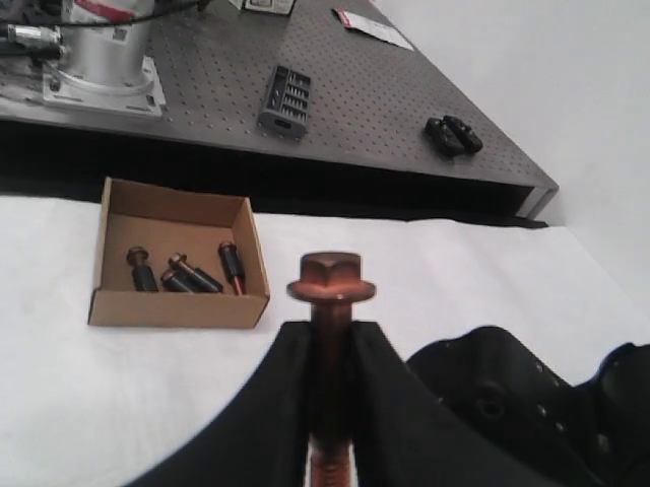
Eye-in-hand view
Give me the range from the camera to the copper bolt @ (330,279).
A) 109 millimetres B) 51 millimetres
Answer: A
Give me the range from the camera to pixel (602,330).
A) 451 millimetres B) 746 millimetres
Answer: B
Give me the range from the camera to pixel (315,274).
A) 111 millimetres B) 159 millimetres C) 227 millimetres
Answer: A
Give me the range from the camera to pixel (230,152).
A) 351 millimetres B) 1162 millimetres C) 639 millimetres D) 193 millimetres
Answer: C
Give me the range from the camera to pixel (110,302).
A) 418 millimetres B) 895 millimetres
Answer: A
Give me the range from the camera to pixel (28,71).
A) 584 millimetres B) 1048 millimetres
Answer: A
